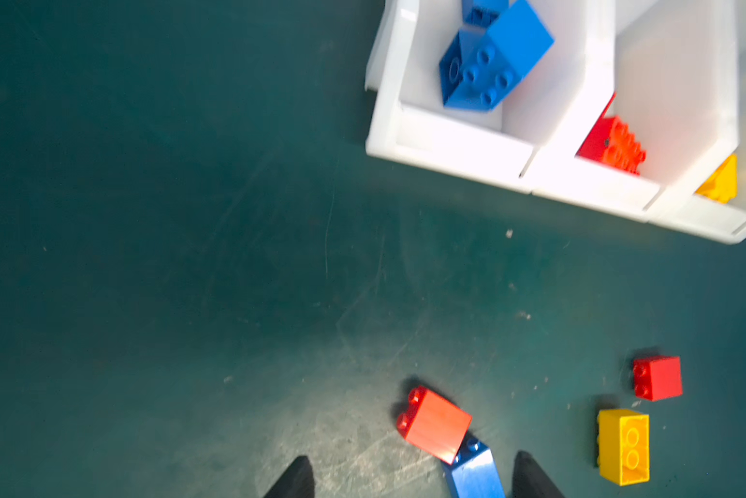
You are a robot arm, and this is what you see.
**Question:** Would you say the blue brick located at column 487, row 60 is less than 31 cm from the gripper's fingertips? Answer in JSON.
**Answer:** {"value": true}

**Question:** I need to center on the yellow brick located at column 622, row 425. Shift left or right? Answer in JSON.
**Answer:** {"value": "right"}

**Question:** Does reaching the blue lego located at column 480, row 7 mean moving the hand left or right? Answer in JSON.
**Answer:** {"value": "right"}

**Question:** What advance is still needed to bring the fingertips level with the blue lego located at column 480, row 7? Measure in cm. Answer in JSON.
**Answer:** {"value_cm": 22.8}

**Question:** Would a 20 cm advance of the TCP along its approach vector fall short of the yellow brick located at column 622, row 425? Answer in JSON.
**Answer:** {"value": false}

